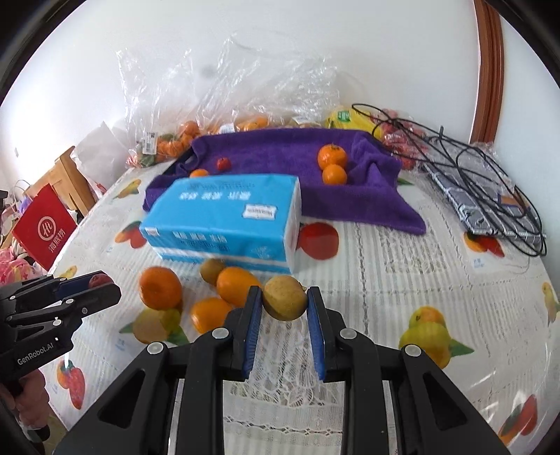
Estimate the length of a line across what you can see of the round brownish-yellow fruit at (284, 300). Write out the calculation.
Real size ~ 2.5 cm
Opposite edges: (282, 275), (287, 321)
Apparent size = sqrt((287 - 282)**2 + (321 - 275)**2) = 46 px
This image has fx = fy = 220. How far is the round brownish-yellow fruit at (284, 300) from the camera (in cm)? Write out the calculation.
Depth = focal length * real size / apparent size = 220 * 2.5 / 46 = 12.0 cm
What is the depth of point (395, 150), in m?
0.317
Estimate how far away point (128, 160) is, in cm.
44.4
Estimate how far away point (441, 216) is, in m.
0.227
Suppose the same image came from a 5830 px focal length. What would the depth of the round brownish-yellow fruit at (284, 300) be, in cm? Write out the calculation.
Depth = focal length * real size / apparent size = 5830 * 2.5 / 46 = 316.8 cm
